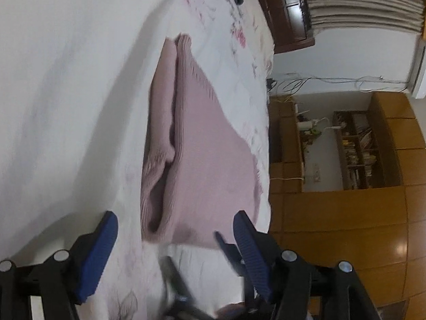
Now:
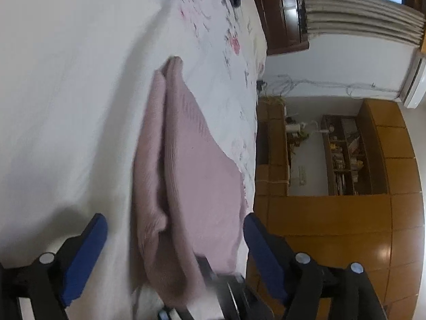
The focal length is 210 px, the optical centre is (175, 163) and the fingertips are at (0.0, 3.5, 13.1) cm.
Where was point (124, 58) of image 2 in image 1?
[138, 28]
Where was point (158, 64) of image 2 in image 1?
[170, 36]
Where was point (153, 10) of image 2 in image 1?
out of view
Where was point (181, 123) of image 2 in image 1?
[191, 84]
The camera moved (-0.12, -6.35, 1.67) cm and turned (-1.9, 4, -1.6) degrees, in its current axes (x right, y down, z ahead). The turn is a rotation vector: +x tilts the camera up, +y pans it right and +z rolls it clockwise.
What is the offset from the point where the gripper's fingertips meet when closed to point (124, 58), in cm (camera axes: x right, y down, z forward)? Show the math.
In image 1: (138, 28)
Lens distortion: too large to triangulate
Estimated depth ~ 14.1 cm
Right of the camera ~ -3.8 cm
Down from the camera ~ -7.9 cm
Offset = (right, down, depth) - fingertips = (-3.8, -7.9, 14.1) - (0.0, 3.5, 13.1) = (-3.8, -11.4, 1.0) cm
If I closed now, would that point be between the fingertips? no
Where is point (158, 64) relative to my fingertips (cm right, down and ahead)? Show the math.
In image 1: (170, 36)
Lens distortion: too large to triangulate
Estimated depth ~ 19.7 cm
Right of the camera ~ -1.7 cm
Down from the camera ~ -10.0 cm
Offset = (right, down, depth) - fingertips = (-1.7, -10.0, 19.7) - (0.0, 3.5, 13.1) = (-1.7, -13.5, 6.6) cm
If I closed now, would that point be between the fingertips? no
